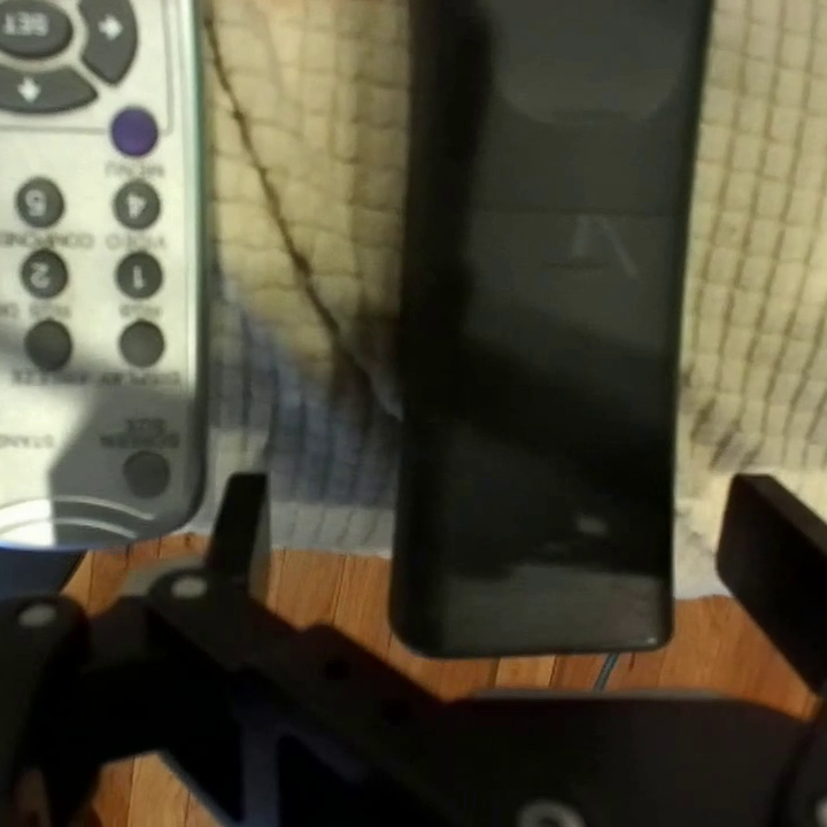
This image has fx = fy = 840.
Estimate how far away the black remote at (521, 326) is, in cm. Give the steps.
True size ≈ 5.0 cm
Opposite edges: (399, 321), (680, 334)
Size in pixels = sqrt((680 - 399)^2 + (334 - 321)^2) = 281 px
Depth = focal length * true size / size in pixels = 840 * 5.0 / 281 = 14.9 cm
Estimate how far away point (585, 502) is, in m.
0.151
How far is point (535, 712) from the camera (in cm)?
9.3
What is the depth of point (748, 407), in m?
0.179
